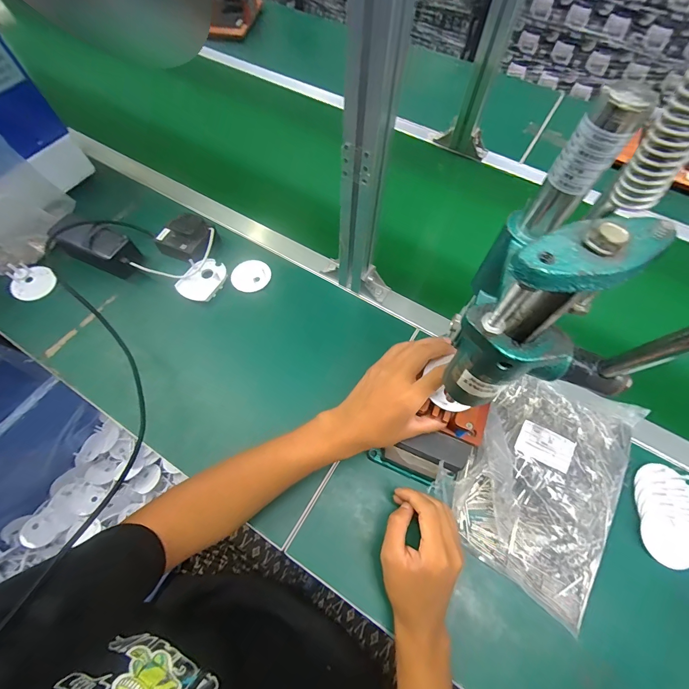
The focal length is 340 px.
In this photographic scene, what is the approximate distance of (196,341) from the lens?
527 millimetres

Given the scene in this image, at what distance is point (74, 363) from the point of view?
50.5 cm

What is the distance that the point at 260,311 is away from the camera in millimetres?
554

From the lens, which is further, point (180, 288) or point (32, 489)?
point (32, 489)

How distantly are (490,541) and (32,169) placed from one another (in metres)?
0.806

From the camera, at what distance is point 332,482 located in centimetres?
42.9

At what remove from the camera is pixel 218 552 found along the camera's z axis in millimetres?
520

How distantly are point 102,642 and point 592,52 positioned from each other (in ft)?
7.966

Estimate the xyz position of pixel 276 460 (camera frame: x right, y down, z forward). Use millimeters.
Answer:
(-74, 126, 375)

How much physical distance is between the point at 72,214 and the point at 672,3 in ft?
7.316

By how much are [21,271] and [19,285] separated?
0.023m

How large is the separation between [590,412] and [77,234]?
2.541 feet

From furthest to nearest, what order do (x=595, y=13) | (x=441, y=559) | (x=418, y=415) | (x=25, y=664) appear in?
1. (x=595, y=13)
2. (x=418, y=415)
3. (x=441, y=559)
4. (x=25, y=664)

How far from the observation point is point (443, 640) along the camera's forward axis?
0.334 meters

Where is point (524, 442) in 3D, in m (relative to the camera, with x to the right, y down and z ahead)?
(0.221, 0.120, 0.421)

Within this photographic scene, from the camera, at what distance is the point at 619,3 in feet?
4.665

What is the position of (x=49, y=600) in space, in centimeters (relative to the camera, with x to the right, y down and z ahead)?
(-20.6, 17.9, 24.0)

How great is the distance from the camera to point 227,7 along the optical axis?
0.919 m

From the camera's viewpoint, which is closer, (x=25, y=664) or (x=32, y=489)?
(x=25, y=664)

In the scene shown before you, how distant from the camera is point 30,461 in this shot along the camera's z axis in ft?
2.070

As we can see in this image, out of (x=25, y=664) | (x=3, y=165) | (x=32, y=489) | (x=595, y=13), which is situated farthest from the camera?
(x=595, y=13)

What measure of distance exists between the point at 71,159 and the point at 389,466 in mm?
709
